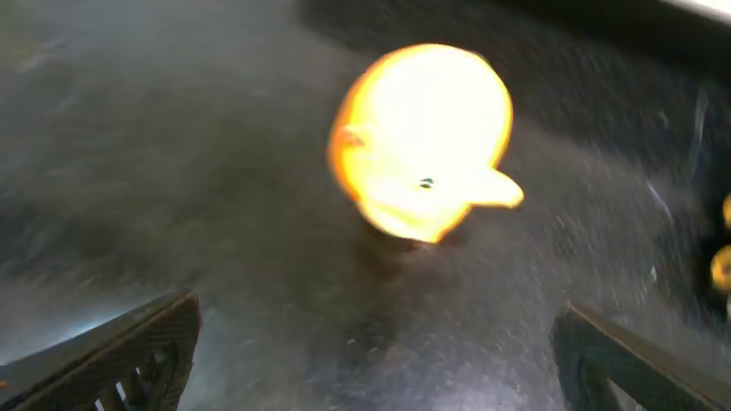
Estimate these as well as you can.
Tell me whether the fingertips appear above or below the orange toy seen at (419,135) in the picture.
below

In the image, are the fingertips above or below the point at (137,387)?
above

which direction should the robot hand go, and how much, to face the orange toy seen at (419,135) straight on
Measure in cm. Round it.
right by 2 centimetres, up by 4 centimetres

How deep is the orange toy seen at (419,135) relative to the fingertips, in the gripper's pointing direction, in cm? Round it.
~7 centimetres

